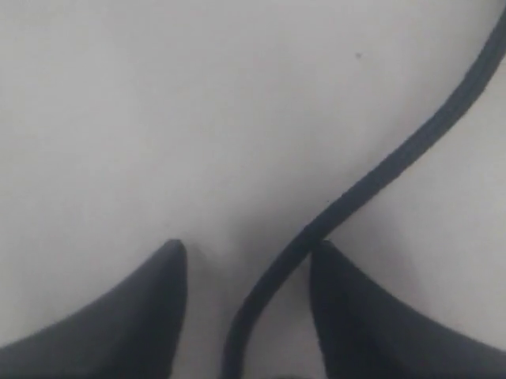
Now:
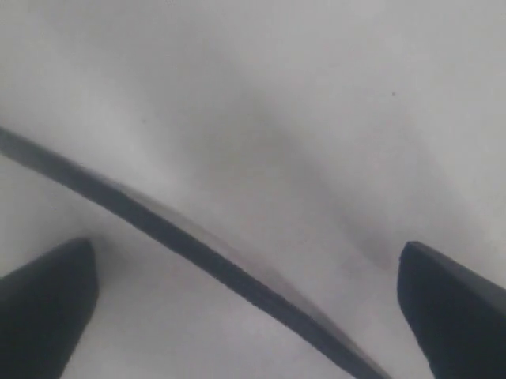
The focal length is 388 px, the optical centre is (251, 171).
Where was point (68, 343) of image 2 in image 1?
on the gripper
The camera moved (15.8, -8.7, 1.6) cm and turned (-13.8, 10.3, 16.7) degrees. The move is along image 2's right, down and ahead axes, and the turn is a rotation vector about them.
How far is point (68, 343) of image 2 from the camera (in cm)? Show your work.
In image 1: it moves with the camera, so can't triangulate
Depth ≈ 10.6 cm
